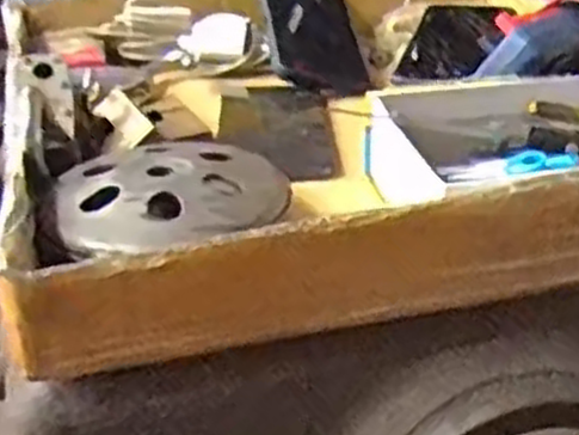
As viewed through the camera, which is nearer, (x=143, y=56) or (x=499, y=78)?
(x=499, y=78)

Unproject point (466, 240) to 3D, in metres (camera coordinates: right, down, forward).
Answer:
(0.088, 0.012, 0.449)

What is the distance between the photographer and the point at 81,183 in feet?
1.688

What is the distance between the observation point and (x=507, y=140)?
531mm

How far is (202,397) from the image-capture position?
0.459 m

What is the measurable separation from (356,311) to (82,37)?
41.2 cm

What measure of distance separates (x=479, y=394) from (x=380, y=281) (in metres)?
0.083

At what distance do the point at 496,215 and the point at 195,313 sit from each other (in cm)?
15.2

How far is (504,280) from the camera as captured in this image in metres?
0.467

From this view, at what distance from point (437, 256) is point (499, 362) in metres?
0.085

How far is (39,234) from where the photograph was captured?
45.0 cm

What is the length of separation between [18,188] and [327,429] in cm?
19.6

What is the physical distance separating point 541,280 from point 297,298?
0.132 metres

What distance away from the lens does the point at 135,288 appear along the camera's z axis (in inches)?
16.27

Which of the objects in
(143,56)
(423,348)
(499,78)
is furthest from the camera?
(143,56)

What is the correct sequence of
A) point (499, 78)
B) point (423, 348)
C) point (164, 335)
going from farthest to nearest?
1. point (499, 78)
2. point (423, 348)
3. point (164, 335)

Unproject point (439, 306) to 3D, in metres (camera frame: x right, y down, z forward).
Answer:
(0.077, 0.046, 0.466)

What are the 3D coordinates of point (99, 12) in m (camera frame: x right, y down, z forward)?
(-0.155, -0.170, 0.808)

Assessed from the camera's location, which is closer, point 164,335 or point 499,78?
point 164,335

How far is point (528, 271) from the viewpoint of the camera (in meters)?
0.467

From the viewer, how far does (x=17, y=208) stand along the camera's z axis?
0.447 m

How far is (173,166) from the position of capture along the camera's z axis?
0.504 m
